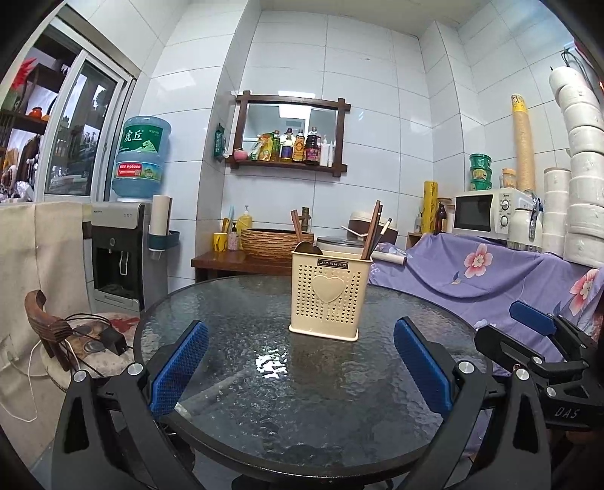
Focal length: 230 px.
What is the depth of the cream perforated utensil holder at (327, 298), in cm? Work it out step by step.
Real size: about 13.1 cm
Edge pixels: (292, 289), (363, 299)
Size in pixels = sqrt((363 - 292)^2 + (299 - 289)^2) = 72 px
Distance = focal length * real size / size in pixels = 230 * 13.1 / 72 = 41.8 cm
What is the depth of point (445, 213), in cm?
119.2
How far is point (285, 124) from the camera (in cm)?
139.4
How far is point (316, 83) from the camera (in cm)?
134.8
